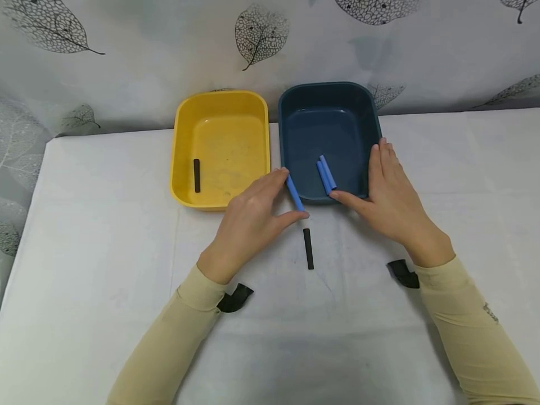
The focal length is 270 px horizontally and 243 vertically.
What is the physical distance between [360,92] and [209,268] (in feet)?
1.397

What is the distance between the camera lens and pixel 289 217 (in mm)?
371

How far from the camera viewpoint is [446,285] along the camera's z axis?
325 millimetres

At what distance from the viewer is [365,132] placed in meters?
0.501

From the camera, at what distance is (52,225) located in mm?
459

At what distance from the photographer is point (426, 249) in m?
0.328

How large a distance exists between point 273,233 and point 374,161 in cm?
19.6

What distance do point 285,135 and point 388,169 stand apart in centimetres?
19.8

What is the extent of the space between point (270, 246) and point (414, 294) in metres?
0.234

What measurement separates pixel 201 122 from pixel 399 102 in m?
0.391

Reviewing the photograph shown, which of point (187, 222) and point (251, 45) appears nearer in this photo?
point (251, 45)

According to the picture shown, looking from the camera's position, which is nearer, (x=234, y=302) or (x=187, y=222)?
(x=234, y=302)

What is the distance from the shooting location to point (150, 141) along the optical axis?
582 millimetres

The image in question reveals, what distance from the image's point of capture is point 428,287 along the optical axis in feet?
1.111

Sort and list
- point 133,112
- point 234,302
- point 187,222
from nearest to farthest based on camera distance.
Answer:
point 234,302 → point 187,222 → point 133,112

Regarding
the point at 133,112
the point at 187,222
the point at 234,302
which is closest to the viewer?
the point at 234,302

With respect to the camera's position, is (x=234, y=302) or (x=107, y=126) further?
(x=107, y=126)

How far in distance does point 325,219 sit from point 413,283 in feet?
0.537

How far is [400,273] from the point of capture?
398 mm

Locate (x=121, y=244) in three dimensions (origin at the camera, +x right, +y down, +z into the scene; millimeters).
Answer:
(-254, 80, 451)

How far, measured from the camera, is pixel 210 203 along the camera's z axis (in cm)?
47.4

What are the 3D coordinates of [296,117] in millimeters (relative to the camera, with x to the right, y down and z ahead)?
(50, -177, 497)

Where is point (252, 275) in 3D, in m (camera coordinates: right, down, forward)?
(-0.029, 0.131, 0.430)
